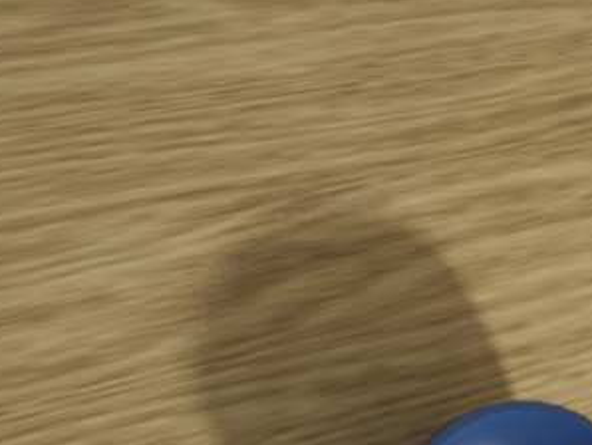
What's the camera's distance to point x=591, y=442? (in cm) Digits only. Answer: 22.9
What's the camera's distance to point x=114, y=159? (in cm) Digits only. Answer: 23.2
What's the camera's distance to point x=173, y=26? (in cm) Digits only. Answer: 25.1
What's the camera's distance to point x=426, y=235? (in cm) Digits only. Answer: 26.2
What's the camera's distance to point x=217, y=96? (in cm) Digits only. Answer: 24.9
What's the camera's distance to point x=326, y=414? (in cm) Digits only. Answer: 23.4
